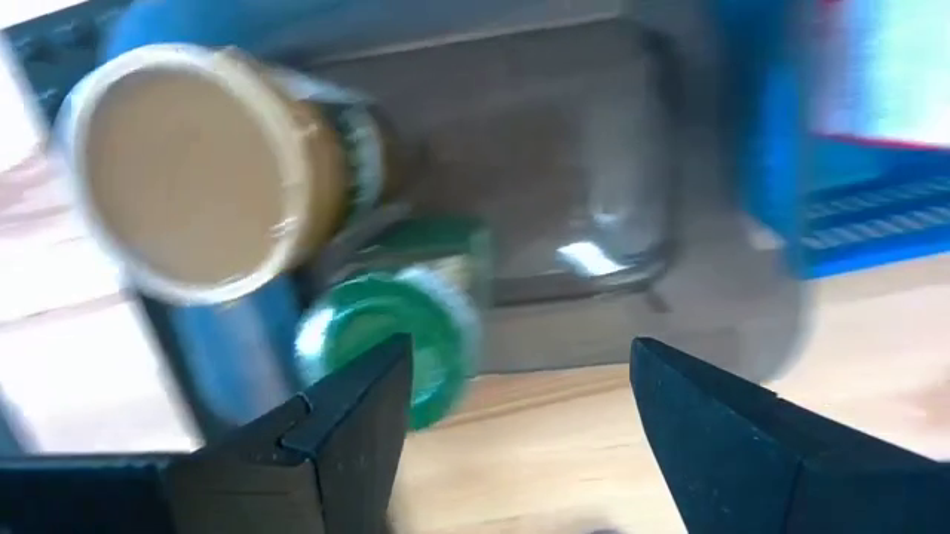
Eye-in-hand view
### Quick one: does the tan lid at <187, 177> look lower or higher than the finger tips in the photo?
higher

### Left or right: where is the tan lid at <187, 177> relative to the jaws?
left

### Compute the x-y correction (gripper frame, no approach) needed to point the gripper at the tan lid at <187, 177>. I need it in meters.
left: 0.078, up: 0.038

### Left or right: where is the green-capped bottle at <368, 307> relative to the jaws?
left

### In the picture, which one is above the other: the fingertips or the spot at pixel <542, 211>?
the spot at pixel <542, 211>

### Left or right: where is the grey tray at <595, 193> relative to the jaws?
right

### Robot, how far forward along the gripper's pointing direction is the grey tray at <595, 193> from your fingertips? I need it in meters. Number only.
0.123

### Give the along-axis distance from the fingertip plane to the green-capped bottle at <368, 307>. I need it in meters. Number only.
0.014

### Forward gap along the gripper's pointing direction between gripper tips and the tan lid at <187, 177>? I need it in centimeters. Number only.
1.6

